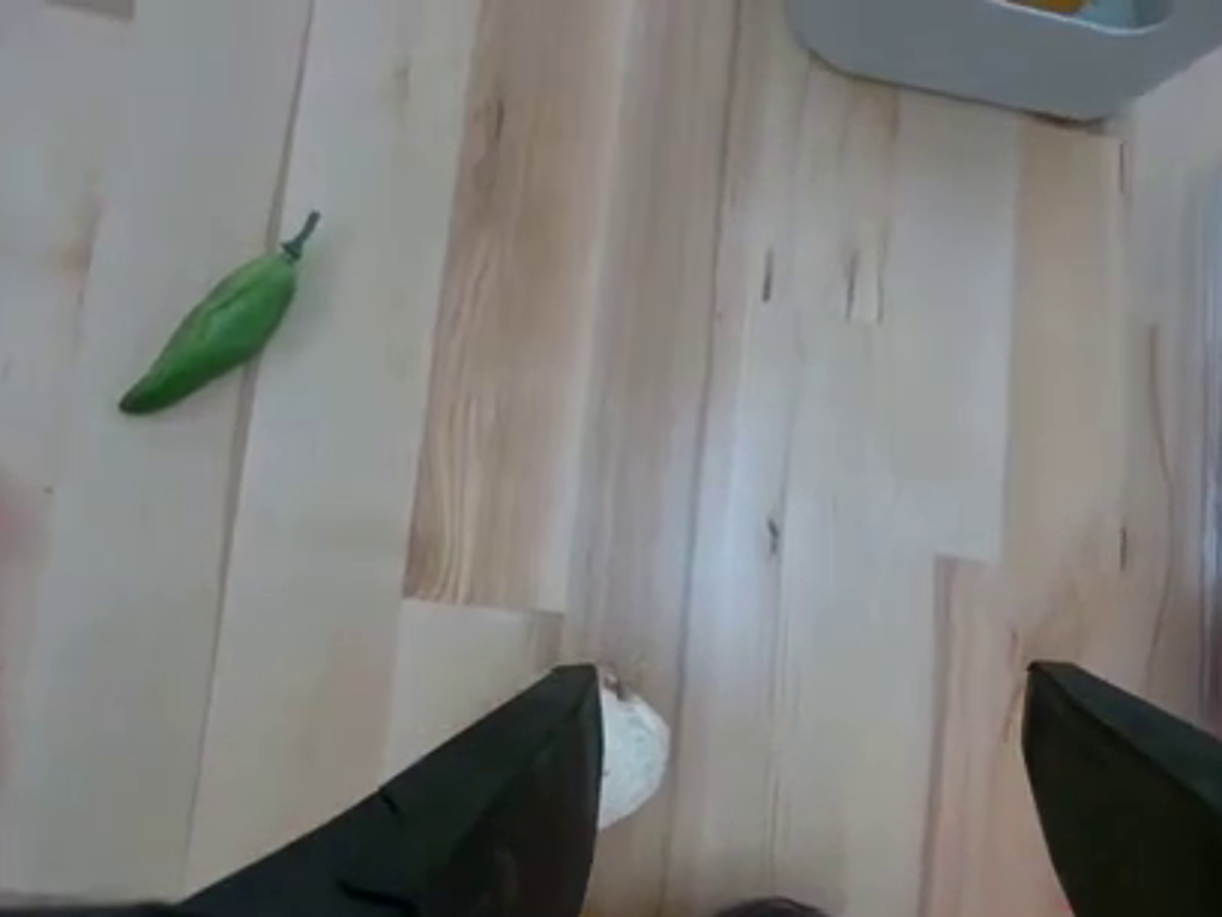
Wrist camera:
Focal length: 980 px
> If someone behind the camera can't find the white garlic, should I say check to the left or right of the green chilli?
Right
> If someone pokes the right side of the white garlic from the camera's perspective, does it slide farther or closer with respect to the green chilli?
Closer
